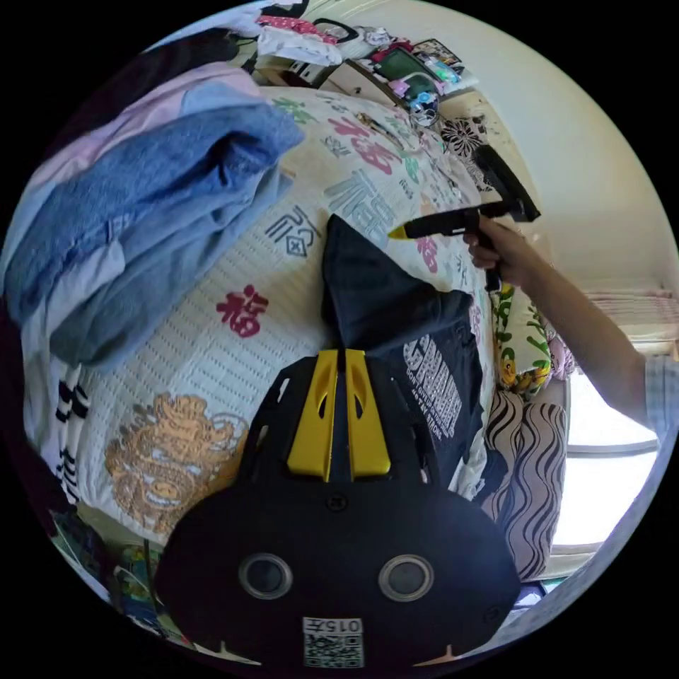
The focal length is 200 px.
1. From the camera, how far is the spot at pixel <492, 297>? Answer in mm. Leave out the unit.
1244
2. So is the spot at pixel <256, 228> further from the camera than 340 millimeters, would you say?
no
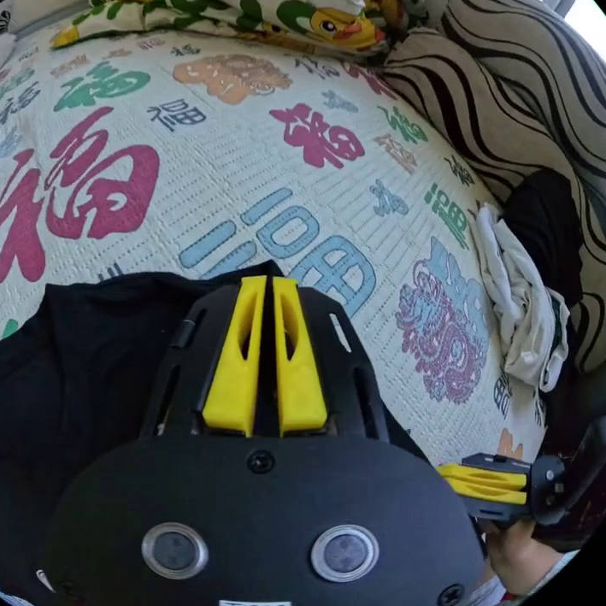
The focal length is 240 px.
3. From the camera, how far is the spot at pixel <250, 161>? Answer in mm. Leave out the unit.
277
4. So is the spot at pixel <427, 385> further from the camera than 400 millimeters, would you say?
no
